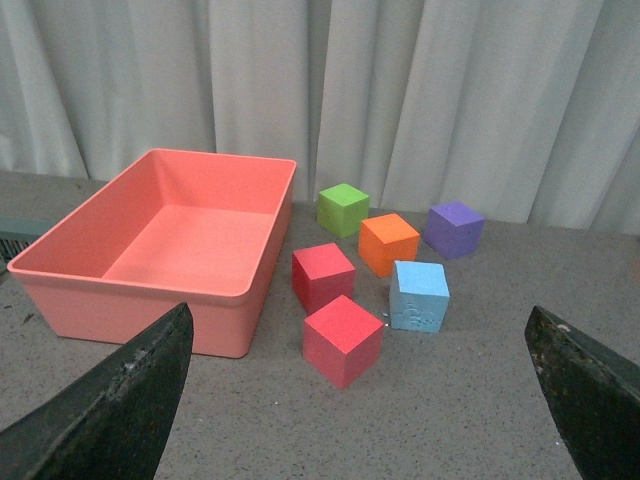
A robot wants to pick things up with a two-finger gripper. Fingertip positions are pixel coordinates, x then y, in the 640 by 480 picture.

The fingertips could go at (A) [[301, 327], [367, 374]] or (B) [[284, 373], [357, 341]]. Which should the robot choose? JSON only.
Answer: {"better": "A", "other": "finger_hits_object"}

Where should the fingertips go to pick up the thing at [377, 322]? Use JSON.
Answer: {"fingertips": [[300, 335], [383, 354]]}

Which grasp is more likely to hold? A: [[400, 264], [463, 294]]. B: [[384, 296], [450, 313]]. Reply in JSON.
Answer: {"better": "B", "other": "slips"}

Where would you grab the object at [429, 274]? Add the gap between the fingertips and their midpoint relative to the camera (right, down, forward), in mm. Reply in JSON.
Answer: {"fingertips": [[384, 281], [451, 312]], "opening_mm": 90, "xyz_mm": [118, 61, 485]}

